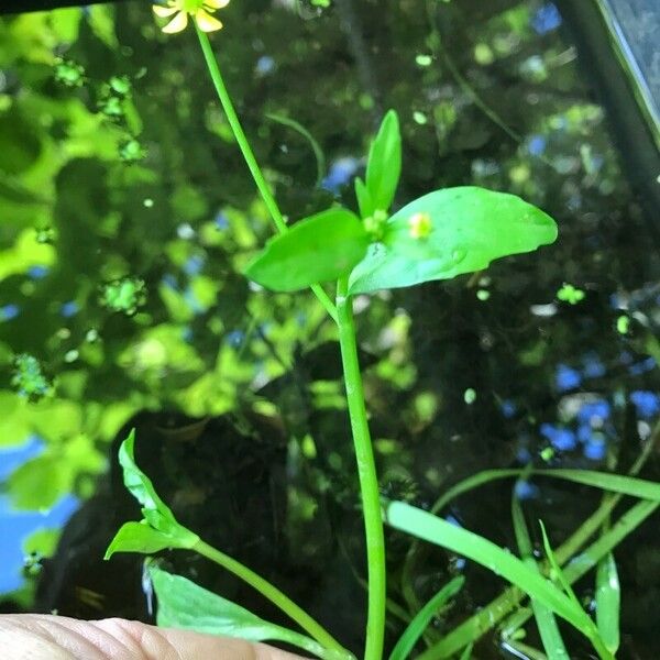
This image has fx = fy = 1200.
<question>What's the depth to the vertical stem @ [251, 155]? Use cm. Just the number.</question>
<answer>15.6</answer>
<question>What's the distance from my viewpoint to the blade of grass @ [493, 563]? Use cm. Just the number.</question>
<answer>17.1</answer>
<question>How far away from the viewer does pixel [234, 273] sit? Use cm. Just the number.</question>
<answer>21.5</answer>
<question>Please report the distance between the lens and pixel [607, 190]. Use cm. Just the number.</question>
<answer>22.4</answer>
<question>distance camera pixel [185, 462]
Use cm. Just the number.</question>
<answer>20.0</answer>
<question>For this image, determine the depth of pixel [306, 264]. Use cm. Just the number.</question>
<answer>12.8</answer>
